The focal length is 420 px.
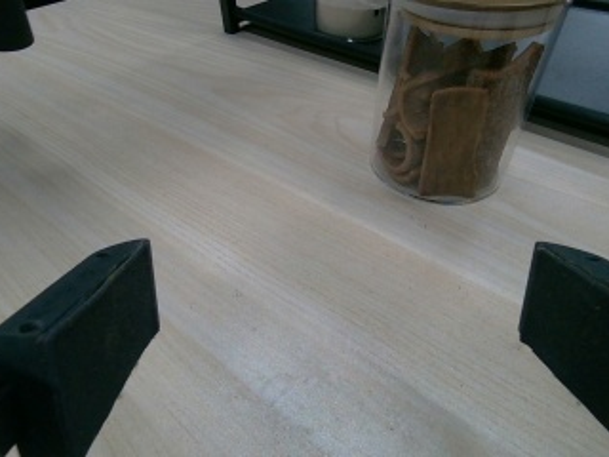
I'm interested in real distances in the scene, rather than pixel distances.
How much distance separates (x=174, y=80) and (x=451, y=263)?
22.2cm

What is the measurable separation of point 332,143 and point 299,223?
6.4 centimetres

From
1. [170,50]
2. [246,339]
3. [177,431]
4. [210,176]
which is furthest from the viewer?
[170,50]

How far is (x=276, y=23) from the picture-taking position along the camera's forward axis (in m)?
0.316

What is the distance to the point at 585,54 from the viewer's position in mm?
279

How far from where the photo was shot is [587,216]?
0.179 m

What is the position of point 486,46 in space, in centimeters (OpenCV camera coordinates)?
(6.2, -6.2, 14.2)

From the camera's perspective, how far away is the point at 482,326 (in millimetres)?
141

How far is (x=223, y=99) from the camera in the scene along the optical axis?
25.9 centimetres

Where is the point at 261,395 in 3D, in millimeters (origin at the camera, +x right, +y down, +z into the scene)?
(-13, 50, 124)

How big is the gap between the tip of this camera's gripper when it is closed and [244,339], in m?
0.048

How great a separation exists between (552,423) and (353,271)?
0.077 meters

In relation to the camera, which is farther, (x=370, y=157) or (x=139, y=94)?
(x=139, y=94)

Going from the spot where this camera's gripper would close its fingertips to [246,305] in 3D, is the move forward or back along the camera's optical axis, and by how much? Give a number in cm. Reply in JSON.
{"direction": "forward", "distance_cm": 3.5}

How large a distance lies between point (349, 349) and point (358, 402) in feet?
0.057

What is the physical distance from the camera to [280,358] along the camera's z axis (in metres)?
0.133

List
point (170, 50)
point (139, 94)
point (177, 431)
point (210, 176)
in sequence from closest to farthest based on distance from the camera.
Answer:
point (177, 431)
point (210, 176)
point (139, 94)
point (170, 50)

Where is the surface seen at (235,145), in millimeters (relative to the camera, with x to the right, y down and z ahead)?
(-37, -45, 222)

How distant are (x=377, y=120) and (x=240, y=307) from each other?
0.338 feet

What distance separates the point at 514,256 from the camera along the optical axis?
163 mm

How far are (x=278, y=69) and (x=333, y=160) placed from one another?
11.8 cm

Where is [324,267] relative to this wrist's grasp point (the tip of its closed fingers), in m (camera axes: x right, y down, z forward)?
(0.001, 0.008, 0.048)

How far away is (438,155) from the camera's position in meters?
0.173

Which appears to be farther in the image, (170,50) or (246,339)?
(170,50)

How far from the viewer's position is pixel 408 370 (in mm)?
129

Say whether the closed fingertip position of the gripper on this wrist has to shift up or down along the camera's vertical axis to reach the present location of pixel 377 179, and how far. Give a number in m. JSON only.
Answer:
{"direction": "up", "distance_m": 0.030}

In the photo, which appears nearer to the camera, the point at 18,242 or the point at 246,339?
the point at 246,339
